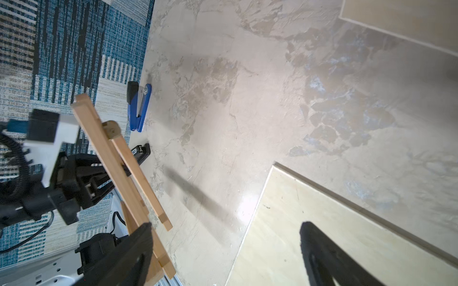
fingertips → the easel located at (116,158): 17.9 centimetres.
